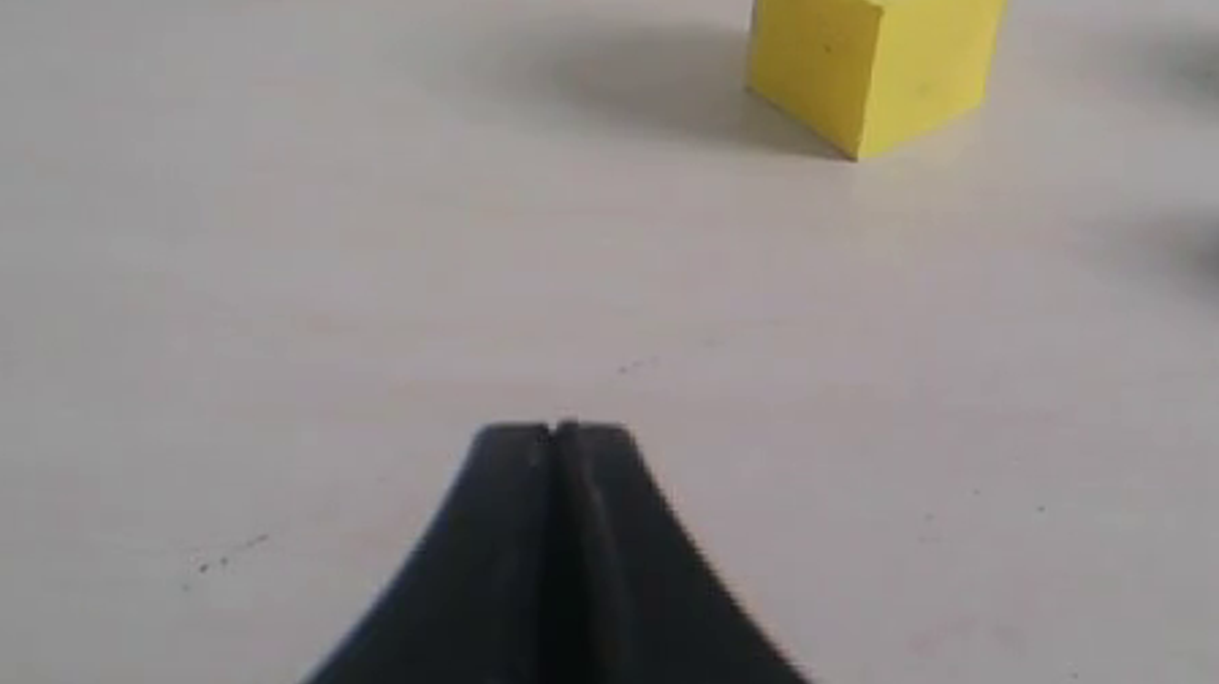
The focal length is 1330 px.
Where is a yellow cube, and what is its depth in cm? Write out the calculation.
Location: (878, 9)
Edge pixels: (756, 5), (992, 58)
Size in pixels = sqrt((992 - 756)^2 + (58 - 5)^2) = 242 px
Real size ≈ 8.5 cm
Distance from the camera = focal length * real size / size in pixels = 1330 * 8.5 / 242 = 46.7 cm
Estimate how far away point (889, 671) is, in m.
0.298
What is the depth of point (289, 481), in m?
0.344
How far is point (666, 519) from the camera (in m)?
0.098
